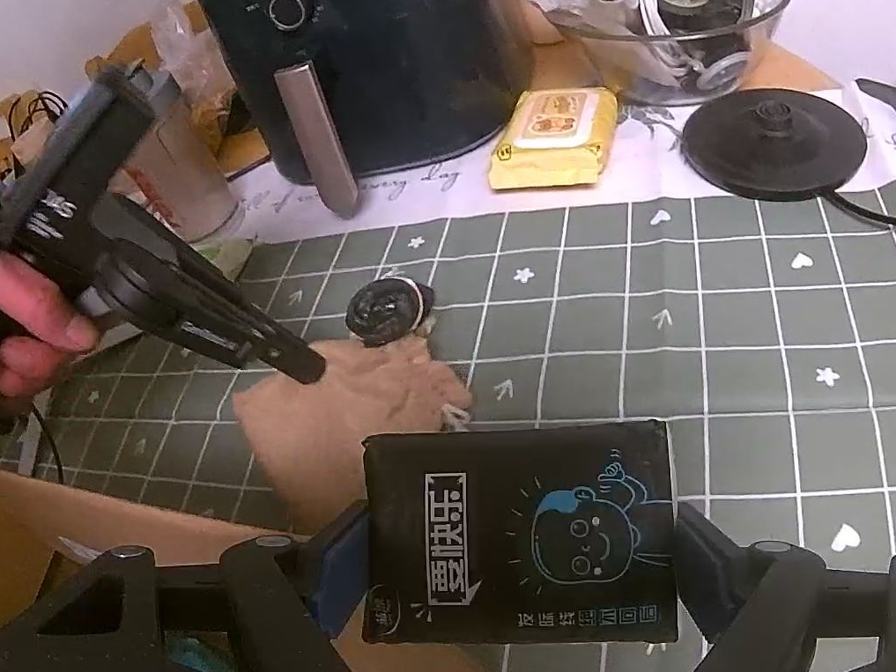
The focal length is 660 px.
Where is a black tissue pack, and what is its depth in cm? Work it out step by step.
Position in the image: (521, 534)
Edges: (518, 429), (520, 642)
Span in pixels = sqrt((520 - 518)^2 + (642 - 429)^2) = 213 px
True span ≈ 4.2 cm
Distance = focal length * true span / span in pixels = 660 * 4.2 / 213 = 13.0 cm
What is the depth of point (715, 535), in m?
0.11
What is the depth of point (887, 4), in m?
0.65
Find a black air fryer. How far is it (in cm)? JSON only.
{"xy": [368, 48], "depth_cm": 47.6}
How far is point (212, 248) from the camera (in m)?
0.56
